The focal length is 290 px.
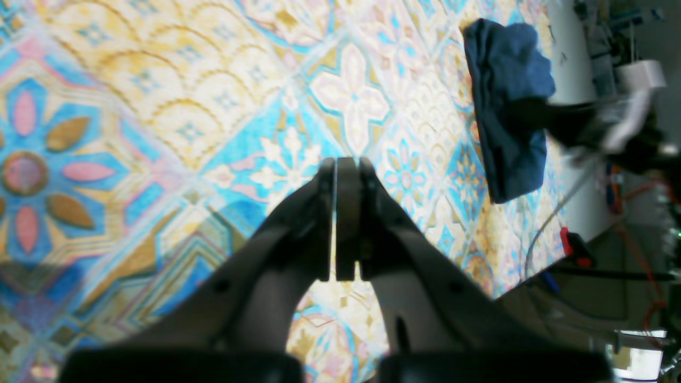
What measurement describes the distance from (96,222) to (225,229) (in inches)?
2.17

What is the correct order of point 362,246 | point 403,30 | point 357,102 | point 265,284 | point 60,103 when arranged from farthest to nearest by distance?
point 403,30 > point 357,102 > point 60,103 > point 362,246 > point 265,284

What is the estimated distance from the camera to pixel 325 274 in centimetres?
10.4

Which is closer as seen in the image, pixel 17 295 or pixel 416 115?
pixel 17 295

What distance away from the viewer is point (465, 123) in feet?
1.159

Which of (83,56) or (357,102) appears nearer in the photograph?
(83,56)

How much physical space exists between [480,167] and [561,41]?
662mm

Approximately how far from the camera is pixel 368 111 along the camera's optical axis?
0.241m

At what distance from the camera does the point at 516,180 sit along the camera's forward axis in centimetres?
41.9

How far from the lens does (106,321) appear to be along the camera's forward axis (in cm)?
12.4

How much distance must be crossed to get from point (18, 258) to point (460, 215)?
343 mm

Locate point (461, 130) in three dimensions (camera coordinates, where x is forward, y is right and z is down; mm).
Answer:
(346, 139, -77)

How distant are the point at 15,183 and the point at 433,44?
13.54 inches

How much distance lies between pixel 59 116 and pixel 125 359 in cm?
13.1

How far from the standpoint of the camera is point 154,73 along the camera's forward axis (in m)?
0.142

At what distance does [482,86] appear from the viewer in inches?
14.80

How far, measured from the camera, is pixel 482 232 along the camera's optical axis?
0.368m

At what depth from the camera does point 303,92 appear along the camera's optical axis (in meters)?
0.200

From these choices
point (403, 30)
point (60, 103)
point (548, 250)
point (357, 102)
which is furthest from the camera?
point (548, 250)

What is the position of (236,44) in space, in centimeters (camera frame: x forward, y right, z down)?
(17.1, -6.5, -8.9)

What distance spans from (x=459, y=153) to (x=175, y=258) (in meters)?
0.304

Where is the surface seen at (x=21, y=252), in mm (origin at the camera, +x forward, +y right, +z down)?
(109, -125, 22)

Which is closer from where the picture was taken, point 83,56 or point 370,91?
point 83,56
